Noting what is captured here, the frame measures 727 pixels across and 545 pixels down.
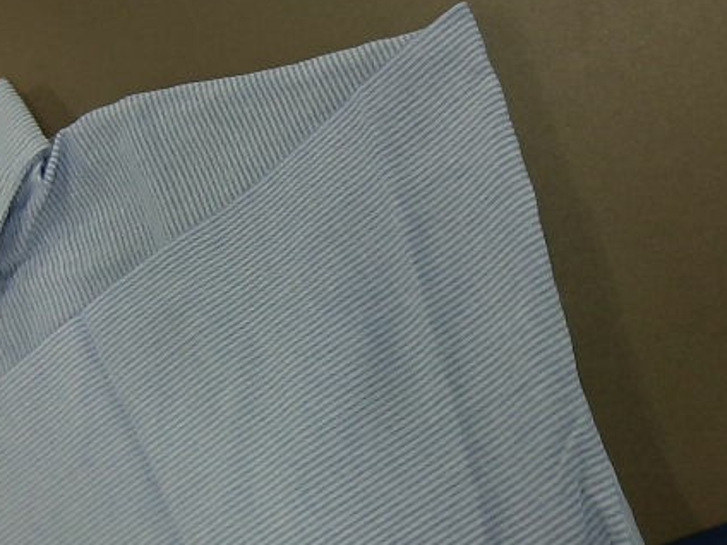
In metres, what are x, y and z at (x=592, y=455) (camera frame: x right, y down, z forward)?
(0.073, 0.058, 0.253)

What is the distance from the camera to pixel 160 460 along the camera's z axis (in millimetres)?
308

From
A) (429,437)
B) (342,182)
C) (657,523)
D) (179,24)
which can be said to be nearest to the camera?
(657,523)

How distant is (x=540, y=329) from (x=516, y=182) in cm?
5.2

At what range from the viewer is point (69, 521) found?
316 mm

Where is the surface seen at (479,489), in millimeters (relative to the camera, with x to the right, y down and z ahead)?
(39, 73, 268)

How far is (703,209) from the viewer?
0.856ft

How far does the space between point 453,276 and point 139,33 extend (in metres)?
0.177

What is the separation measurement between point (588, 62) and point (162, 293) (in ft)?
0.605

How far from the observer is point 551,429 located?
25.8cm

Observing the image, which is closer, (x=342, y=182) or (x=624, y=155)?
(x=624, y=155)

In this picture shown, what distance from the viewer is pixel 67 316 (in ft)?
1.098

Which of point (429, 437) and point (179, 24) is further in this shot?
point (179, 24)

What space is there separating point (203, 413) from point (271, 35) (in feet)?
0.504

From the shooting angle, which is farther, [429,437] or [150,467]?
[150,467]

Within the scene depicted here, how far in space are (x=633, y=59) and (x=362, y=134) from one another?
0.099 m

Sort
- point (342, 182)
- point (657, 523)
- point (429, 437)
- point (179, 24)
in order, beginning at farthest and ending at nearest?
point (179, 24), point (342, 182), point (429, 437), point (657, 523)

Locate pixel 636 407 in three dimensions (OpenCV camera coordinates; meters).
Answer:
(0.090, 0.044, 0.260)

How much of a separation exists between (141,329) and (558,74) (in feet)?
0.616

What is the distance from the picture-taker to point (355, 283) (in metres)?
0.292

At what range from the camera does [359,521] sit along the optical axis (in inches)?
11.04

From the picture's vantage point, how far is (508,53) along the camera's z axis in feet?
0.947

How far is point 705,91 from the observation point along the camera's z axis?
26.5 cm
